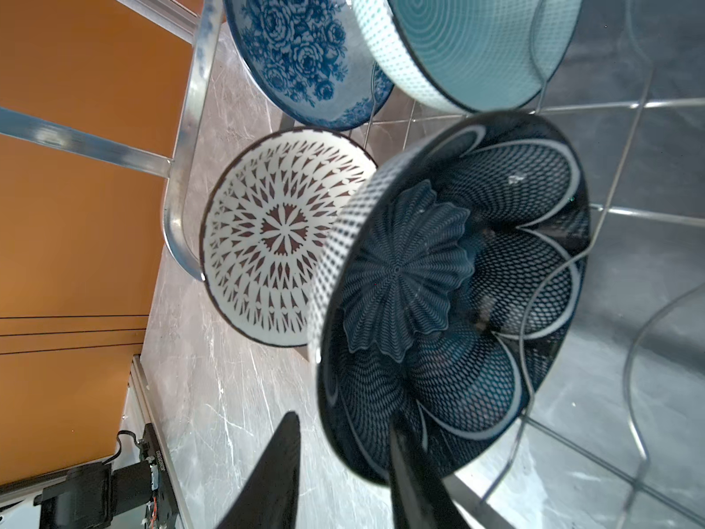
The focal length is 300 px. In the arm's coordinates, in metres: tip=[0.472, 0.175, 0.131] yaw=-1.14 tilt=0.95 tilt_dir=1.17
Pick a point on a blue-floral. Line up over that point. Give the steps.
Blue-floral: pixel (301, 60)
Spot straight below the gripper: (360, 422)
Offset right in the picture ~ -0.077 m
Offset up in the picture ~ 0.198 m
Picture right, in the arm's axes = (cos(yaw), sin(yaw)) = (cos(-1.14), sin(-1.14)) = (0.418, -0.909)
Picture up, in the arm's axes = (-sin(yaw), cos(yaw)) = (0.909, 0.418)
Move = offset right * picture right + offset up * picture up = -0.077 * (0.418, -0.909) + 0.198 * (0.909, 0.418) = (0.148, 0.153) m
Target = tip + move = (0.472, 0.175) + (0.148, 0.153) = (0.620, 0.328) m
Length of the move = sqrt(0.148**2 + 0.153**2) = 0.213 m
Lined up before the move (within 0.02 m)? 0.213 >= 0.02, so no
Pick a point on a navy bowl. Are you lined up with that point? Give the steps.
Navy bowl: pixel (447, 293)
Spot straight below the gripper: (360, 422)
Offset right in the picture ~ 0.010 m
Offset up in the picture ~ 0.044 m
Picture right, in the arm's axes = (cos(yaw), sin(yaw)) = (cos(-1.14), sin(-1.14)) = (0.418, -0.909)
Picture up, in the arm's axes = (-sin(yaw), cos(yaw)) = (0.909, 0.418)
Move = offset right * picture right + offset up * picture up = 0.010 * (0.418, -0.909) + 0.044 * (0.909, 0.418) = (0.044, 0.009) m
Target = tip + move = (0.472, 0.175) + (0.044, 0.009) = (0.516, 0.184) m
Length of the move = sqrt(0.044**2 + 0.009**2) = 0.045 m
Lined up (within 0.02 m)? 0.045 >= 0.02, so no
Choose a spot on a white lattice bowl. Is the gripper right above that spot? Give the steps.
White lattice bowl: pixel (279, 233)
Spot straight below the gripper: (360, 422)
Offset right in the picture ~ -0.092 m
Offset up in the picture ~ 0.083 m
Picture right, in the arm's axes = (cos(yaw), sin(yaw)) = (cos(-1.14), sin(-1.14)) = (0.418, -0.909)
Picture up, in the arm's axes = (-sin(yaw), cos(yaw)) = (0.909, 0.418)
Move = offset right * picture right + offset up * picture up = -0.092 * (0.418, -0.909) + 0.083 * (0.909, 0.418) = (0.037, 0.118) m
Target = tip + move = (0.472, 0.175) + (0.037, 0.118) = (0.509, 0.293) m
Length of the move = sqrt(0.037**2 + 0.118**2) = 0.124 m
Lined up (within 0.02 m)? 0.124 >= 0.02, so no
